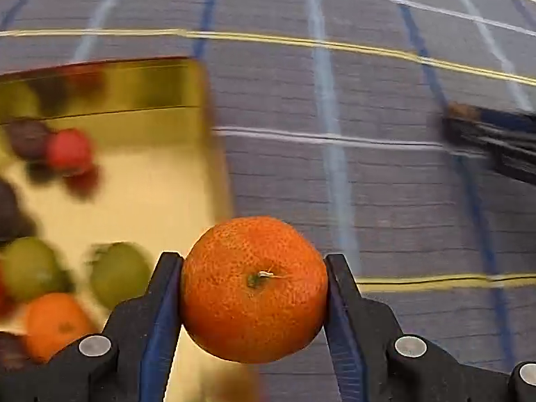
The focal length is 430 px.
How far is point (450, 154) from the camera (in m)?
0.306
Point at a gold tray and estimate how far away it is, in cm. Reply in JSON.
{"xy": [161, 192], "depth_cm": 26.6}
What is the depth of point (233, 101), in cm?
32.1
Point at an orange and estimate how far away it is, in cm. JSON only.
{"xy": [254, 289], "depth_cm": 9.4}
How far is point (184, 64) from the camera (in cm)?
27.5
